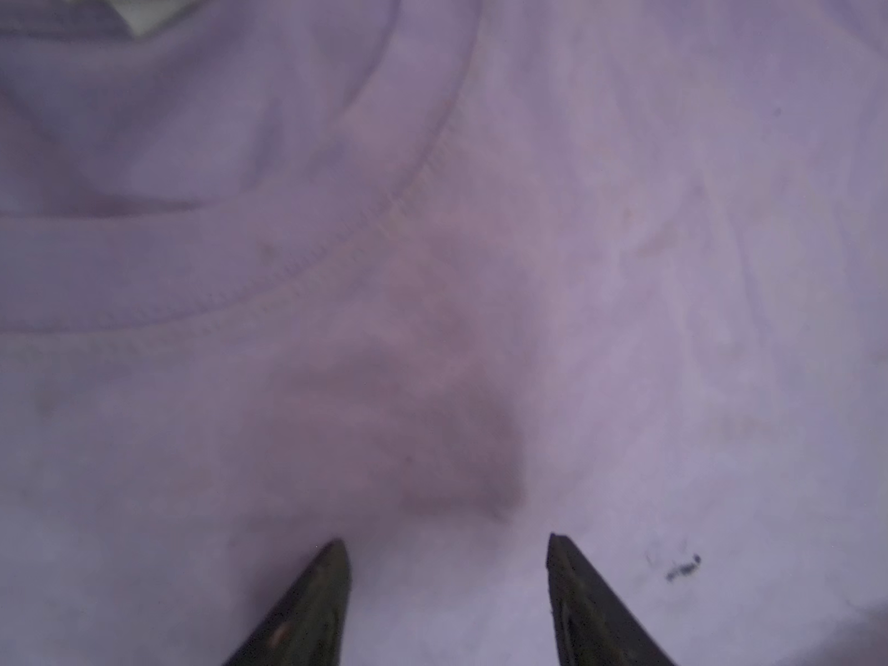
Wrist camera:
[request] Is the separation between the cloth at column 597, row 294 and the tool tip below 4 cm?
[a] Yes
[b] No
[reply] [b] No
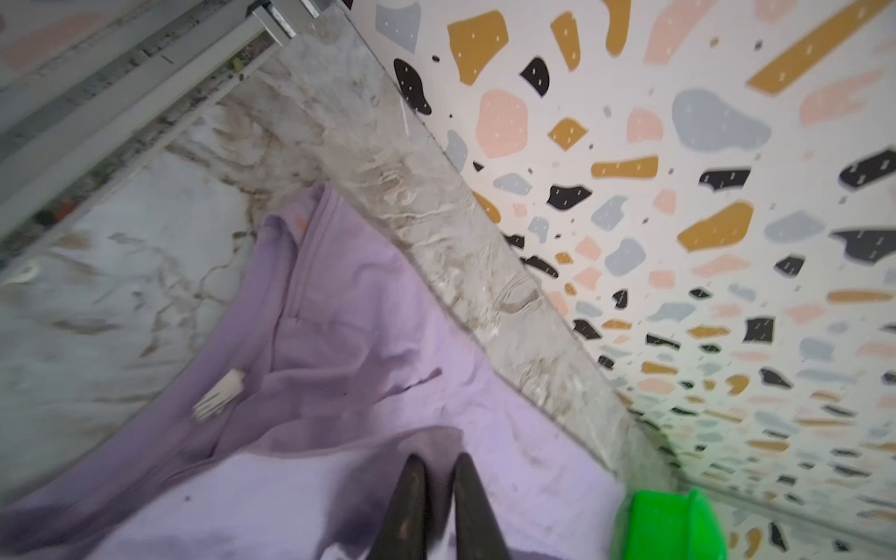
[request] Is the separation between the cloth at column 368, row 376 and the tool tip below 40 cm?
[a] Yes
[b] No
[reply] [a] Yes
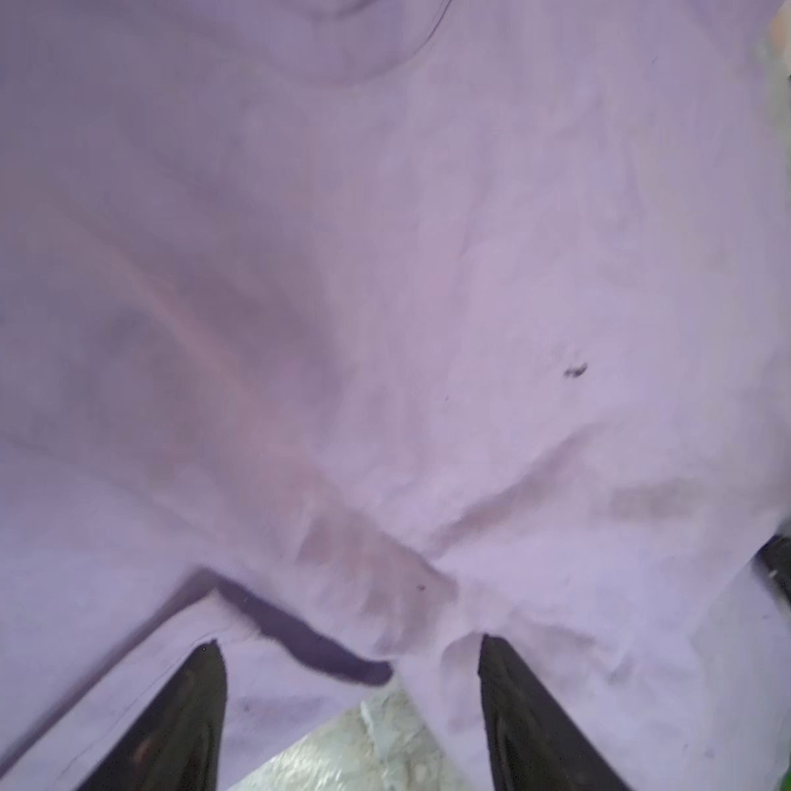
[request] Is the separation between the cloth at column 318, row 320 and the tool tip below 6 cm?
[a] Yes
[b] No
[reply] [b] No
